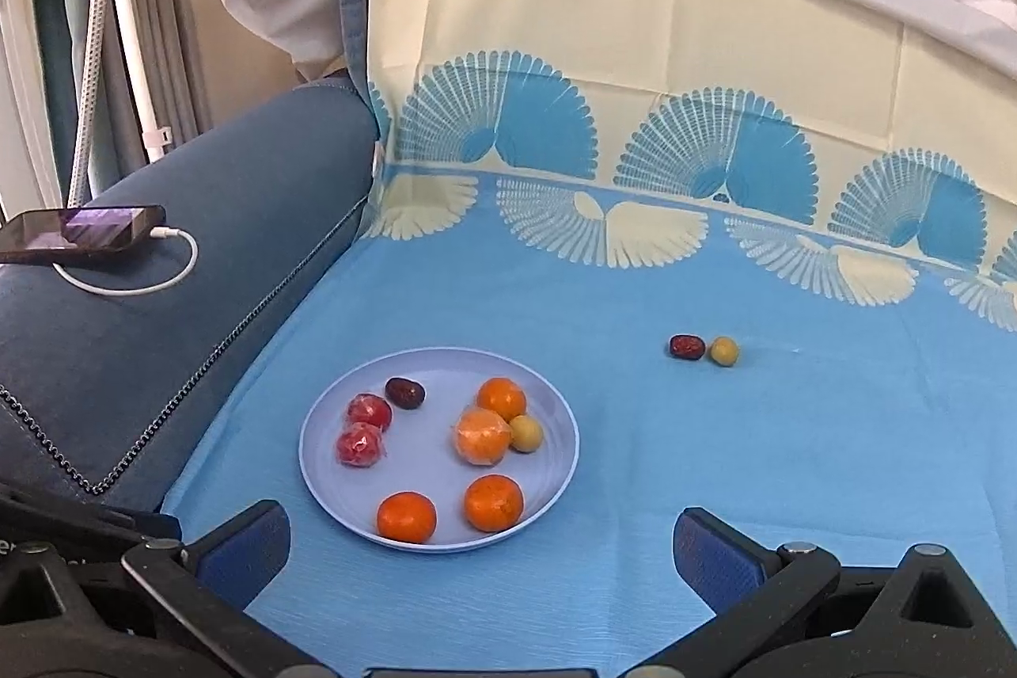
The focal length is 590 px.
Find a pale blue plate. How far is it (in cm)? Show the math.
Location: (419, 459)
Edges: (299, 450), (578, 450)
Size in pixels = 578 - 299 = 279 px
Actual size ≈ 19.8 cm
Distance from the camera = focal length × actual size / size in pixels = 590 × 19.8 / 279 = 41.9 cm
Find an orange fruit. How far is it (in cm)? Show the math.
Location: (494, 498)
Edges: (463, 503), (523, 503)
Size in pixels = 523 - 463 = 60 px
Actual size ≈ 3.8 cm
Distance from the camera = focal length × actual size / size in pixels = 590 × 3.8 / 60 = 37.4 cm
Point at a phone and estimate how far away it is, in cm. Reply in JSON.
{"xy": [54, 234], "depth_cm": 36.9}
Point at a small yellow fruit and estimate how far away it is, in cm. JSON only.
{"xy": [525, 431], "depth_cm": 42.5}
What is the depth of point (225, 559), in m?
0.097
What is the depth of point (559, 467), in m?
0.405
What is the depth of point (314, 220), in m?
0.614
